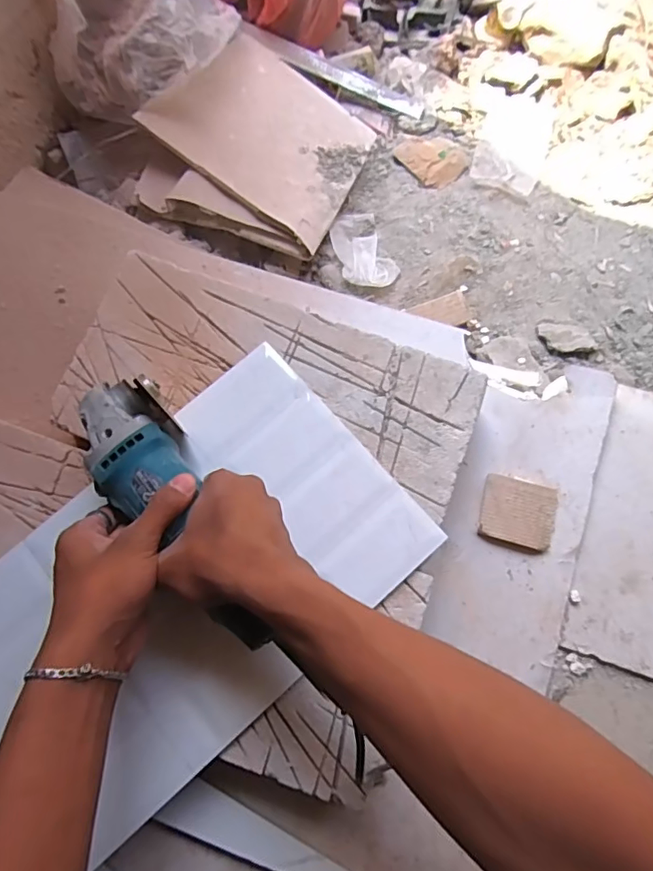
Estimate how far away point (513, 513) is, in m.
0.531
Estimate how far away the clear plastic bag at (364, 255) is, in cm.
76.4
